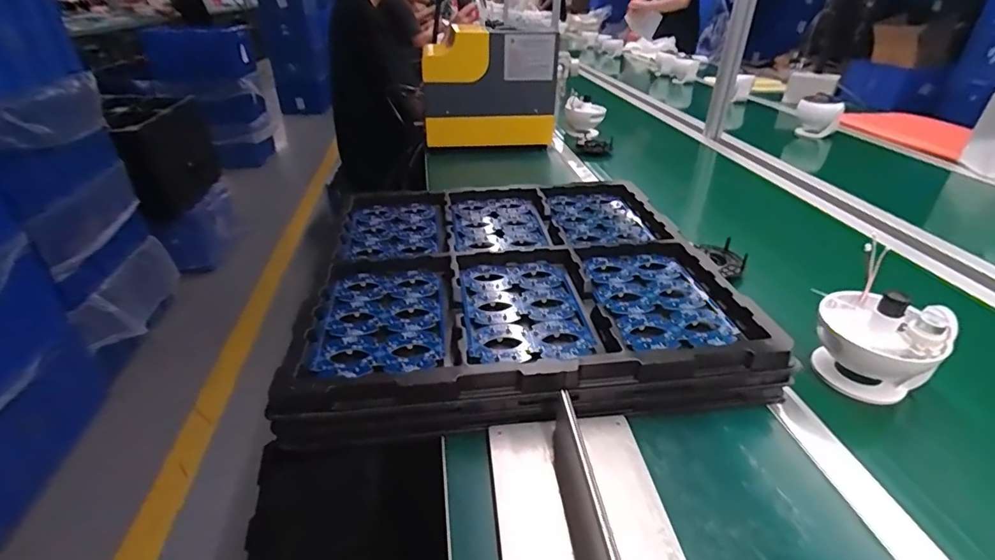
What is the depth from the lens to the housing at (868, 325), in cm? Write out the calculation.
Opposite edges: (832, 292), (924, 384)
True size across the line of sight ≈ 14.8 cm
Size in the image = √((924 − 832)² + (384 − 292)²) = 130 px
Focal length ≈ 480 px
Distance = focal length × true size ÷ size in the image = 480 × 14.8 ÷ 130 = 54.6 cm
